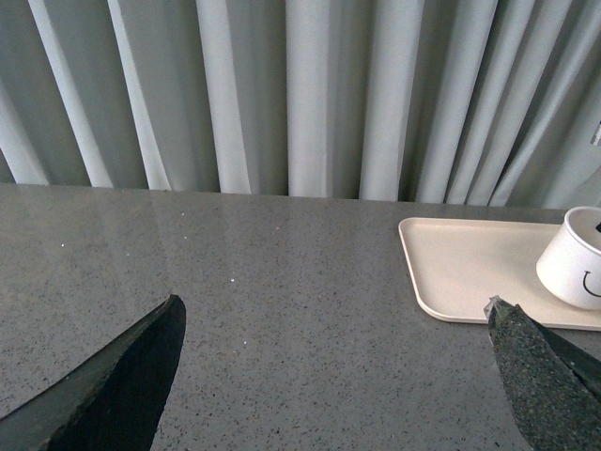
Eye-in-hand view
Euclidean distance point column 274, row 101 to point column 289, row 219 (centimetres): 20.1
nearer of point column 560, row 362 and point column 139, row 125: point column 560, row 362
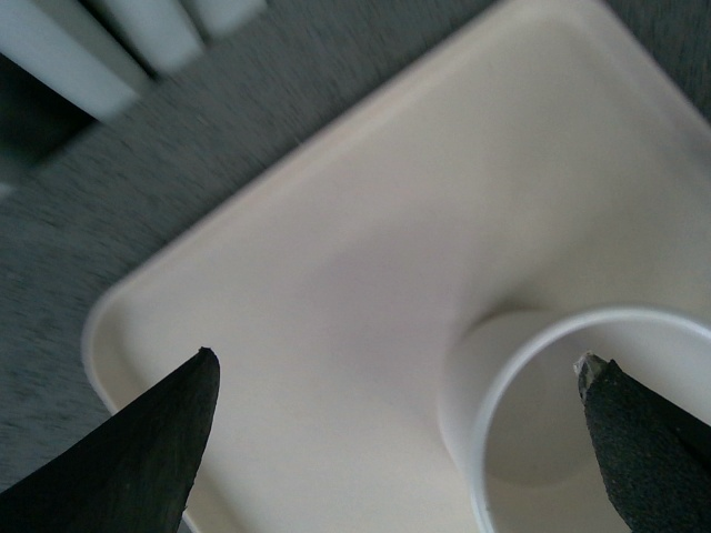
Euclidean distance point column 284, row 415 to point column 196, row 160 (centimetres): 15.6
nearer of point column 134, row 413 and point column 686, row 267: point column 134, row 413
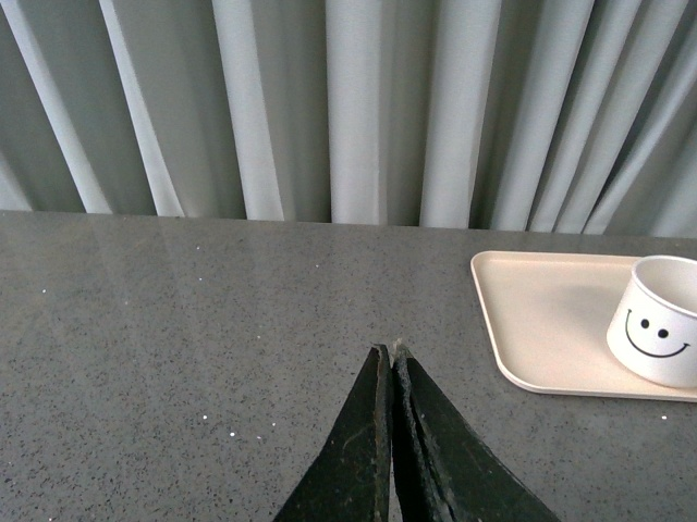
Euclidean distance point column 527, row 450 to point column 87, row 106 (centimetres): 65.4
nearer of point column 224, row 276 and point column 527, row 450: point column 527, row 450
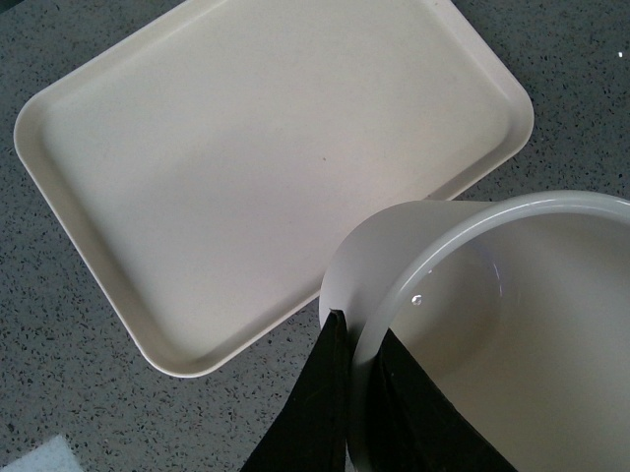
Euclidean distance point column 259, row 286 to point column 81, row 69 (centimetres): 19.5
nearer of point column 259, row 286 and point column 561, row 269: point column 561, row 269
